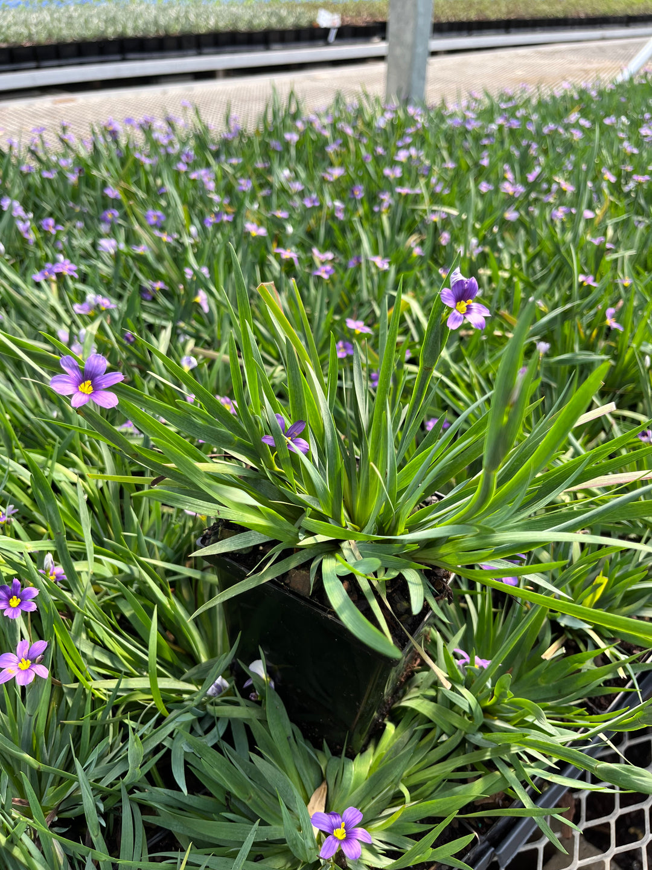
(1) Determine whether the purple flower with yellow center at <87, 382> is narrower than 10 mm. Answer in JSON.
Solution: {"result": false}
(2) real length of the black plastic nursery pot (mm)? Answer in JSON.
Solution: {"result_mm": 109}
